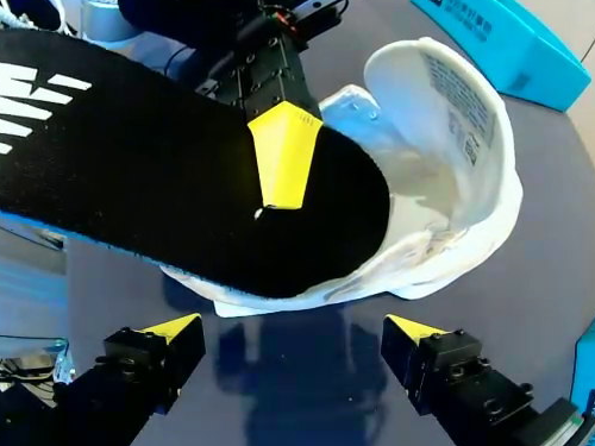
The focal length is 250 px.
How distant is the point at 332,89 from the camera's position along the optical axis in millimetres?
261

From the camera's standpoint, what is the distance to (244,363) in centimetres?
17.4

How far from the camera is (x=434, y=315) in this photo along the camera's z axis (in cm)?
18.0

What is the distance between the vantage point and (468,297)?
18.3 centimetres

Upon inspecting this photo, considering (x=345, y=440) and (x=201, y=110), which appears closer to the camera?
(x=201, y=110)

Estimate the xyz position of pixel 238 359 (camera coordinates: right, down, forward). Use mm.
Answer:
(-47, 110, 175)

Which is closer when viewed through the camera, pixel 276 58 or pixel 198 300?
pixel 276 58

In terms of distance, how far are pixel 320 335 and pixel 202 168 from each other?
0.158 meters

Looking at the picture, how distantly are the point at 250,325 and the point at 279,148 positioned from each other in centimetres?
15.0

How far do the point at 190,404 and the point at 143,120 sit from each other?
0.219 metres

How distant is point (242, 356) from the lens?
0.176 meters

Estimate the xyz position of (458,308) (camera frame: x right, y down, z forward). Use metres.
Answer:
(0.144, 0.076, 0.181)

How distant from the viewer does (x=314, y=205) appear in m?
0.105

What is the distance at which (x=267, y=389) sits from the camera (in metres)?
0.167

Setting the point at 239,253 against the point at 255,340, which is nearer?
the point at 239,253

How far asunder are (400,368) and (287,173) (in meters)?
0.088

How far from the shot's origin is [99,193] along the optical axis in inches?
1.86
